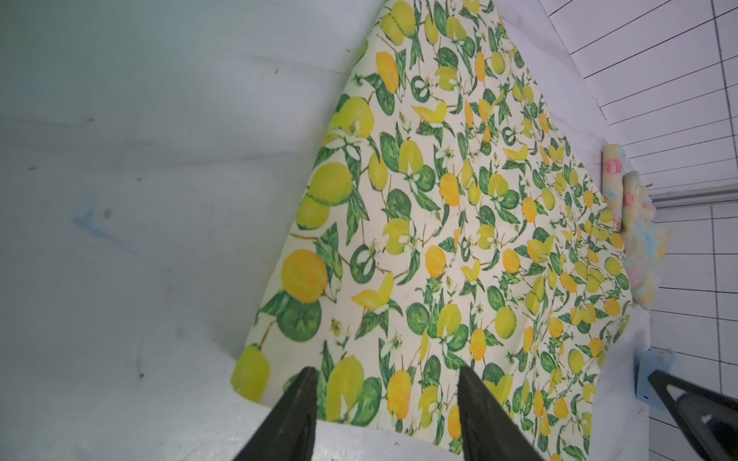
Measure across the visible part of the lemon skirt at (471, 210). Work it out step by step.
Actual size ≈ 33.5 cm
Endpoints: (404, 433), (519, 52)
Size in pixels = √((519 − 404)² + (433 − 52)²) = 398 px
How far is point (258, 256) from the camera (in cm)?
13.0
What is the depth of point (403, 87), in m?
0.175
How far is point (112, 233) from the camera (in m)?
0.101
